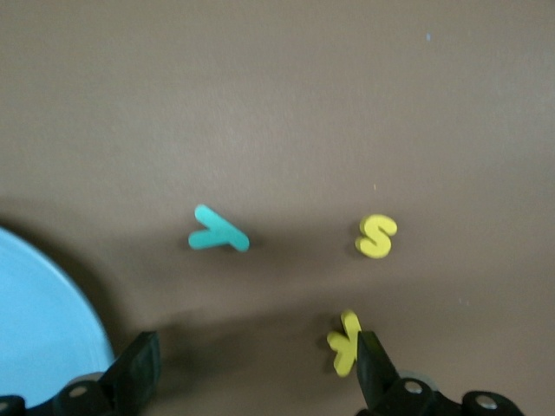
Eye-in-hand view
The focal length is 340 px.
In the gripper's own frame, what's the up/down move from the current aim to the blue plate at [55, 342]?
Down: 0.7 centimeters.
How far should the hand move laterally to line up with the blue plate?
(A) right: 10.8 centimeters
(B) left: 10.8 centimeters
(B) left: 10.8 centimeters
What forward distance along the gripper's axis separates the fingertips from the blue plate?
1.0 centimeters.
